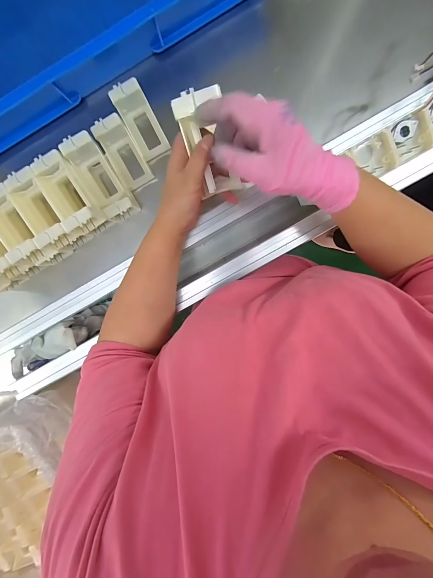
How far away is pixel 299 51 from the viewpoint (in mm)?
506

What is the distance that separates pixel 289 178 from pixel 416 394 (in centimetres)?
19.5

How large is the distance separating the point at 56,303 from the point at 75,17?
18.25 inches

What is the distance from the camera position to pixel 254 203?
0.374 m

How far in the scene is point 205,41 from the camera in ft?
1.537

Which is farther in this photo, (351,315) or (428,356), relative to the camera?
(351,315)

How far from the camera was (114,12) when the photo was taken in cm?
43.7

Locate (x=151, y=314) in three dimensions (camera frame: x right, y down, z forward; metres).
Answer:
(-0.078, 0.031, 0.329)

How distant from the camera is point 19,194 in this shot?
17.03 inches

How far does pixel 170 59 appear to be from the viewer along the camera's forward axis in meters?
0.474

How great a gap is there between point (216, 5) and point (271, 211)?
1.093ft

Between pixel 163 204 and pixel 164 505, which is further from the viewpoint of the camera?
pixel 163 204

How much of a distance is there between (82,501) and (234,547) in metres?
0.103

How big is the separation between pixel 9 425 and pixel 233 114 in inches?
20.68

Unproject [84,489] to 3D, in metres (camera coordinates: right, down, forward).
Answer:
(-0.090, 0.137, 0.186)

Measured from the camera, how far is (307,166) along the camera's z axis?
0.822 ft

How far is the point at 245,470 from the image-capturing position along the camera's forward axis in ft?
0.575

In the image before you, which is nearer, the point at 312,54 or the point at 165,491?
the point at 165,491

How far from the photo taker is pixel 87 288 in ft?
1.277

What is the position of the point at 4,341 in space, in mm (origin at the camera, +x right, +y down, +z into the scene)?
(-313, 77, 403)

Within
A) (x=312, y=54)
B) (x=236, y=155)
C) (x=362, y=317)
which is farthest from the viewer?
(x=312, y=54)

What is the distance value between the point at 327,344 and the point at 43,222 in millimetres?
461

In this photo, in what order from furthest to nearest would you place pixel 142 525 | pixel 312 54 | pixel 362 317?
pixel 312 54
pixel 362 317
pixel 142 525
